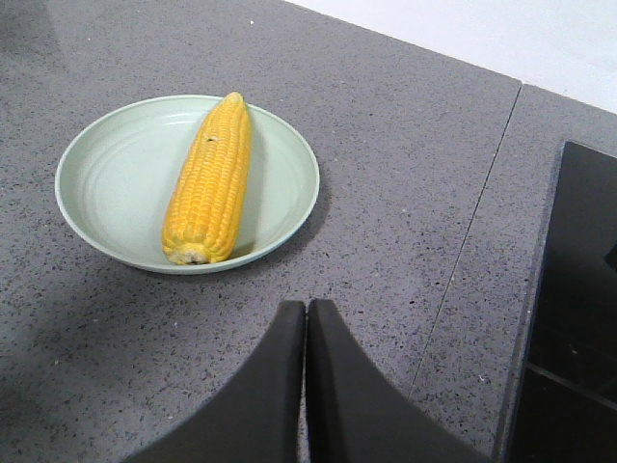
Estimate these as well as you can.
The yellow corn cob has a width of 47 mm.
From the viewpoint of this photo, the green plate is 378 mm away.
distance from the yellow corn cob located at (204, 209) to the green plate located at (117, 176) is roughly 109 mm
The picture puts the yellow corn cob at a depth of 313 mm.
